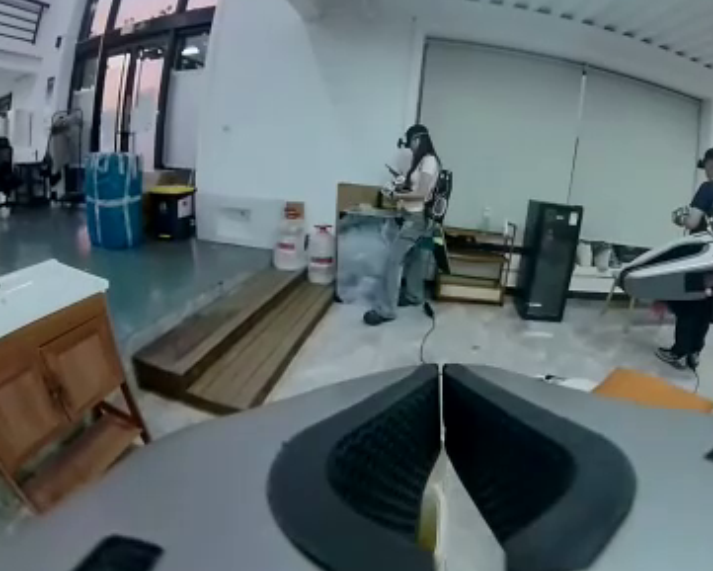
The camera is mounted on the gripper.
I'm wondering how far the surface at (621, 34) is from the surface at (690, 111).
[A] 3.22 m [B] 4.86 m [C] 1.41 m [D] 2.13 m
C

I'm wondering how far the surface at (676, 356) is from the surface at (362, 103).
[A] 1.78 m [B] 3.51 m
B

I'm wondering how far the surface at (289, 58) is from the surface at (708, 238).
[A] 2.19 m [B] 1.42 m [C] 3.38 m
C

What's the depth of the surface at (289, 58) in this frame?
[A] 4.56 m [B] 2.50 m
B

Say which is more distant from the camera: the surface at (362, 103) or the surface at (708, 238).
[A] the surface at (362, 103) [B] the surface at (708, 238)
A

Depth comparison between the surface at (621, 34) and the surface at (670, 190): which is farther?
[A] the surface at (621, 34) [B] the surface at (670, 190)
B

